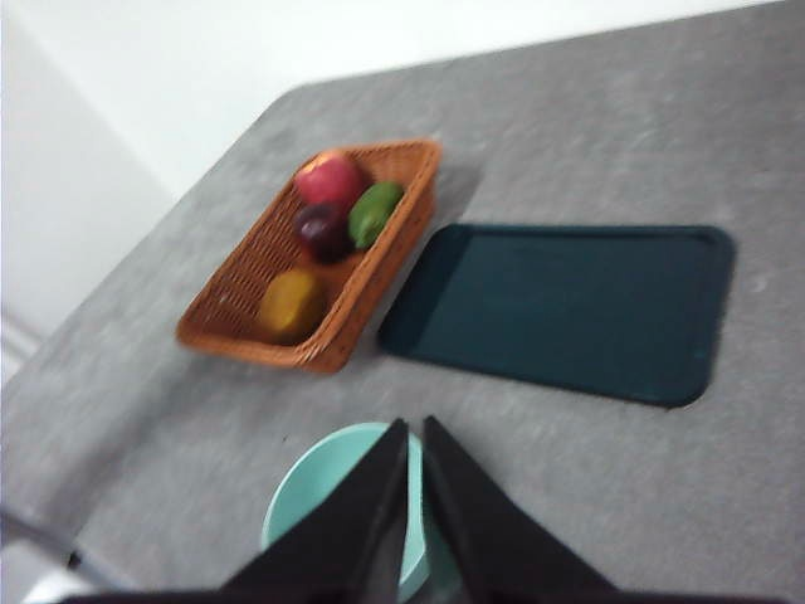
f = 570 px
Planning a pinch grasp on the dark purple fruit at column 320, row 223: how wide is it (millimeters)? Roughly 50 mm.
please estimate depth for the green fruit at column 370, row 213
Report lengths in millimeters. Roughly 552 mm.
Who is nearer to the camera, the mint-teal bowl at column 317, row 472 or the dark purple fruit at column 320, row 223? The mint-teal bowl.
